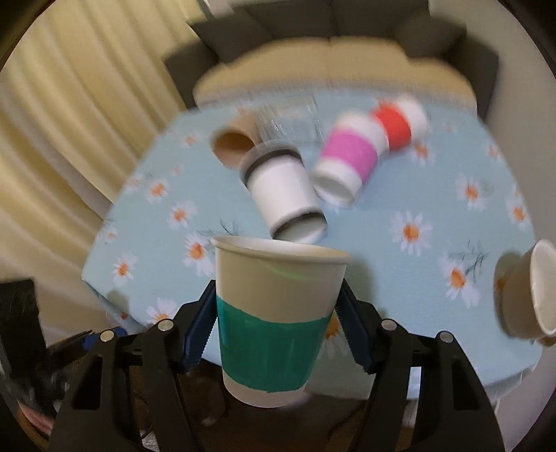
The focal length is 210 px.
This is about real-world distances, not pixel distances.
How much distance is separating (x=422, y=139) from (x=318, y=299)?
291 mm

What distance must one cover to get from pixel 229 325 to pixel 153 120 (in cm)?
111.5

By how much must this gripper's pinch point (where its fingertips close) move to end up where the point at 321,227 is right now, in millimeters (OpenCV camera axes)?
(43, -40, 72)

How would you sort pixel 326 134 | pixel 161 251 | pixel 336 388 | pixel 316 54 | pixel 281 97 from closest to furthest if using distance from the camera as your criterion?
pixel 336 388 → pixel 161 251 → pixel 326 134 → pixel 281 97 → pixel 316 54

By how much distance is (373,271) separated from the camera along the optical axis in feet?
0.624

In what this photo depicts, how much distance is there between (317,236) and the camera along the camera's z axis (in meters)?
0.217

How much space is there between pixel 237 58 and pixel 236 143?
0.751 meters

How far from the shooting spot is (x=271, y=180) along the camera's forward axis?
197 millimetres

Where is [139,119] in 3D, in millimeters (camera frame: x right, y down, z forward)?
(-639, -525, 750)

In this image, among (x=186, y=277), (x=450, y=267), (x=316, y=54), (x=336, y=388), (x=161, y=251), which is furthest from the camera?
(x=316, y=54)

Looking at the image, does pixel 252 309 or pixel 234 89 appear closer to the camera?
pixel 252 309

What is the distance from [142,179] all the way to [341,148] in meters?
0.403

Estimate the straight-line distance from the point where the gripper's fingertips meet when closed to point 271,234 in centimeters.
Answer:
7.1

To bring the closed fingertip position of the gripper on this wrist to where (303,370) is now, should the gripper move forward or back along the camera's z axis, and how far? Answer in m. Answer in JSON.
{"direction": "back", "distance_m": 0.038}

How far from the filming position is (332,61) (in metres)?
0.587

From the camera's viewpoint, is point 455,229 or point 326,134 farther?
point 326,134

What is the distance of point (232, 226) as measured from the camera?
25.9cm

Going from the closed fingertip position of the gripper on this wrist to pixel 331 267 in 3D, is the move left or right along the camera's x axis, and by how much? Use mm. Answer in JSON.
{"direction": "right", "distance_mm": 21}

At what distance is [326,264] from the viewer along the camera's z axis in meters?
0.080

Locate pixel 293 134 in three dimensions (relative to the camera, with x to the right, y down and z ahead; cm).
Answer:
(2.6, -14.0, 28.7)

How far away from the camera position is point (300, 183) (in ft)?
0.645

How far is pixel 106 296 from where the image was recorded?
0.853 feet

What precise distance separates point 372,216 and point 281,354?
7.31 inches

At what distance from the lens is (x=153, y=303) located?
0.759 feet

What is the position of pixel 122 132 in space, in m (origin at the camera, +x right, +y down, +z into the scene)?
(-0.677, -0.437, 0.687)

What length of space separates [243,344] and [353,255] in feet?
0.505

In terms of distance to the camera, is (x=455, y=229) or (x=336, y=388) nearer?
(x=336, y=388)
